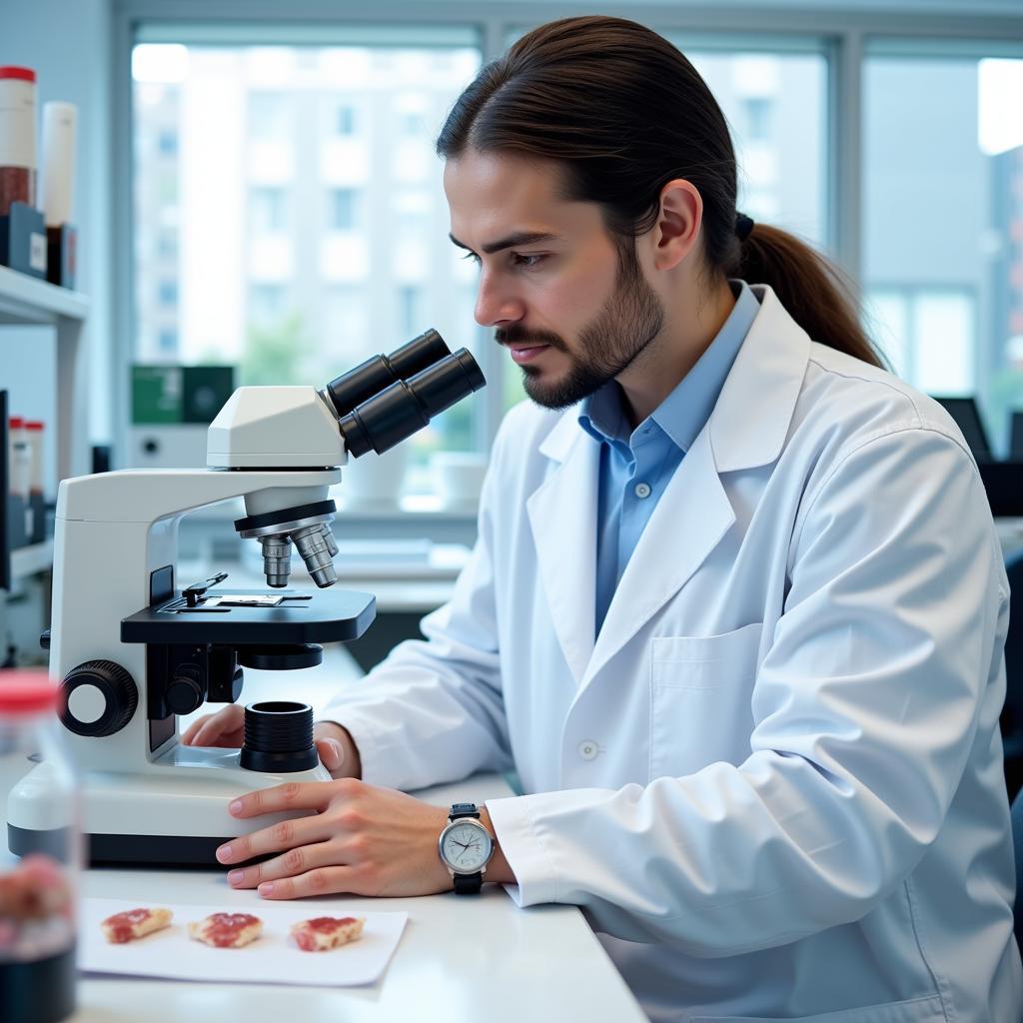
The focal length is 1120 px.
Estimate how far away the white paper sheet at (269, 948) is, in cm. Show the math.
Edges: (80, 933), (397, 948)
True size: about 21.8 cm
Size in pixels = sqrt((397 - 80)^2 + (948 - 933)^2) = 317 px
Depth = focal length * true size / size in pixels = 1120 * 21.8 / 317 = 77.0 cm
